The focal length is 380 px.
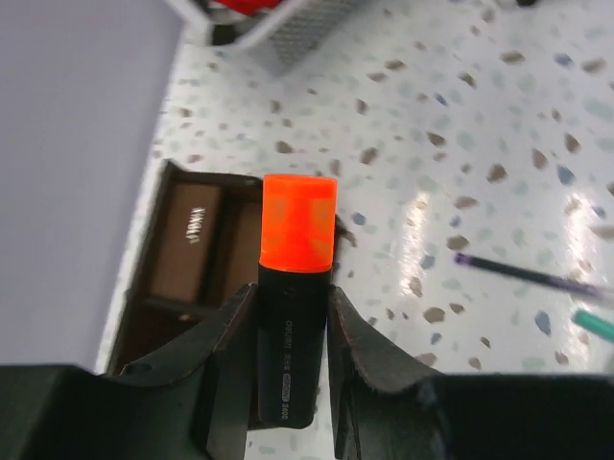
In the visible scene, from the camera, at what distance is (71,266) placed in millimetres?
422

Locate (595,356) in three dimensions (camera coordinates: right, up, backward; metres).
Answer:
(0.227, -0.100, -0.298)

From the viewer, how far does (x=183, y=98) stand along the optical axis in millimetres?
510

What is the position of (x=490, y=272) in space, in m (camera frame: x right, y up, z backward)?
(0.161, -0.036, -0.337)

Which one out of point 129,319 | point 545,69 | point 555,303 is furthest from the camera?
point 545,69

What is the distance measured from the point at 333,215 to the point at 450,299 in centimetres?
25.0

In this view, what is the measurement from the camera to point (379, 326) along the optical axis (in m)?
0.356

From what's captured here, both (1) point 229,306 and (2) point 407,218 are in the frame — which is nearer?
(1) point 229,306

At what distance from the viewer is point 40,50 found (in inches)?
14.81

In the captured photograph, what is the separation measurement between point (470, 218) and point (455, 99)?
0.132 m

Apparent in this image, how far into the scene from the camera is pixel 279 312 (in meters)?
0.135

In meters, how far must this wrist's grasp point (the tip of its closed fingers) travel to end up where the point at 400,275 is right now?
0.233

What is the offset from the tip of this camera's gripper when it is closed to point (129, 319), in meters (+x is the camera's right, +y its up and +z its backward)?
(-0.128, -0.040, -0.126)

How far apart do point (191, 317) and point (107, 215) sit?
0.884ft

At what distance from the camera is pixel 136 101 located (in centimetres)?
49.2

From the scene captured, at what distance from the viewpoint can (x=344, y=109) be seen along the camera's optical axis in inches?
16.84

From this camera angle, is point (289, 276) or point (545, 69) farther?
point (545, 69)

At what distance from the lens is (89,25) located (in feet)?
1.389

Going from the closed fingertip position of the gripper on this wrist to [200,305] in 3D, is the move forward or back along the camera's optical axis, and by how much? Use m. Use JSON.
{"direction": "forward", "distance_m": 0.128}

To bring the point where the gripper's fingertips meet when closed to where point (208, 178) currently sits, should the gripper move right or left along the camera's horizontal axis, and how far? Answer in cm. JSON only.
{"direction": "left", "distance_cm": 7.4}

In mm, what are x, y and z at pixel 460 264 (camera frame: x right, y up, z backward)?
(137, -30, -347)

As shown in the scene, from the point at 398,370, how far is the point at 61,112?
18.31 inches

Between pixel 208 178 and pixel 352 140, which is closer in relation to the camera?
pixel 208 178

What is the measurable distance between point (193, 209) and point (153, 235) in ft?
0.120

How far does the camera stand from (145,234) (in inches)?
11.42

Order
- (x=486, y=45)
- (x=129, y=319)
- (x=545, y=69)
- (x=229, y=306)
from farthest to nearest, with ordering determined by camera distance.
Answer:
(x=486, y=45)
(x=545, y=69)
(x=129, y=319)
(x=229, y=306)

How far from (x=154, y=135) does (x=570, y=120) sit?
1.601 ft
